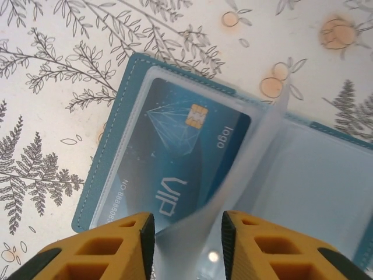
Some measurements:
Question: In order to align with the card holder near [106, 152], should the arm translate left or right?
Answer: left

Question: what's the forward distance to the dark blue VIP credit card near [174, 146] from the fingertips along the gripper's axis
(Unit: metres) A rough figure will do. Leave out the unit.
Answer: 0.04

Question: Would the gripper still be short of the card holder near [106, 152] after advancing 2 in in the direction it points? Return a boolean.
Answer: false

